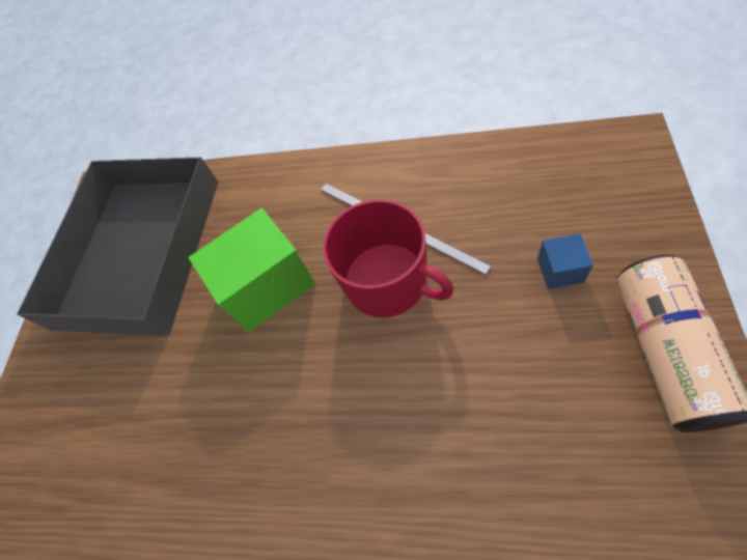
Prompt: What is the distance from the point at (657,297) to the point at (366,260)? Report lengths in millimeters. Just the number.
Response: 260

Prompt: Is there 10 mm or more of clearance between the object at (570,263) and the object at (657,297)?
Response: Yes.

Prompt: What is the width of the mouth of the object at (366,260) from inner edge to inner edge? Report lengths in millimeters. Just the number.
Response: 86

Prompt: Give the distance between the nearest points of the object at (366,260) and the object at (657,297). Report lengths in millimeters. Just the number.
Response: 143

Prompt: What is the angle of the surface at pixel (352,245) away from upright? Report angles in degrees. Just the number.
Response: 4

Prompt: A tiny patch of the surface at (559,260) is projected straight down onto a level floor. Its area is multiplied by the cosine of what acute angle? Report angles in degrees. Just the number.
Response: 0

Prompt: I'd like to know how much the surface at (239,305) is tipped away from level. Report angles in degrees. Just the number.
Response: 90

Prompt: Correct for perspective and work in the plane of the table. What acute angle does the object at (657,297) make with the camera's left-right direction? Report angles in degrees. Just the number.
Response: 85

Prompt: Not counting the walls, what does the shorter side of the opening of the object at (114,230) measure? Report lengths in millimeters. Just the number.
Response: 142

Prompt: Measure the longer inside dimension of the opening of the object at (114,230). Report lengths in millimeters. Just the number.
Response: 198

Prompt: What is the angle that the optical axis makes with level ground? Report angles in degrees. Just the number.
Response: 61

